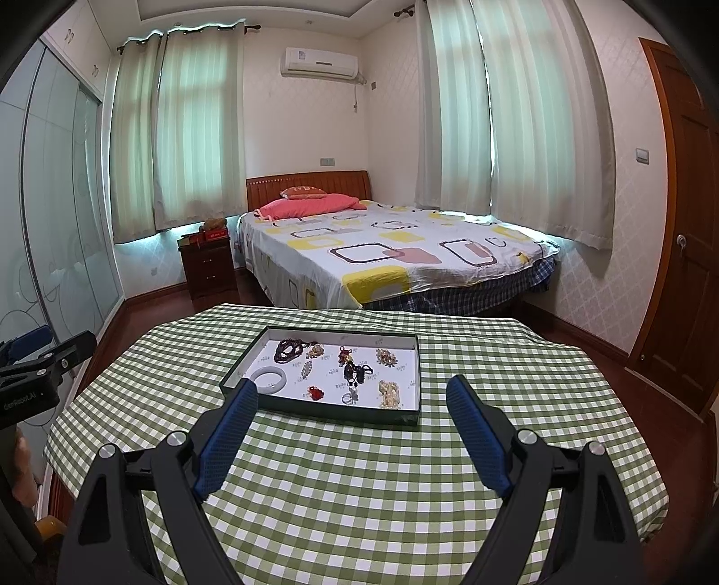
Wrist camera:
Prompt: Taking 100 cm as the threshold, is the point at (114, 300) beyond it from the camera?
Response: yes

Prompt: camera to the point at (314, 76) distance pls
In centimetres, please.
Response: 214.4

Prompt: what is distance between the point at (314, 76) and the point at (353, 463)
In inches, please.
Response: 128.9

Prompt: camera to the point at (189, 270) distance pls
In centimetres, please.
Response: 203.3

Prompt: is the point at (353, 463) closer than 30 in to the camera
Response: yes

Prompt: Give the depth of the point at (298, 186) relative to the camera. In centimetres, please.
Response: 236.5

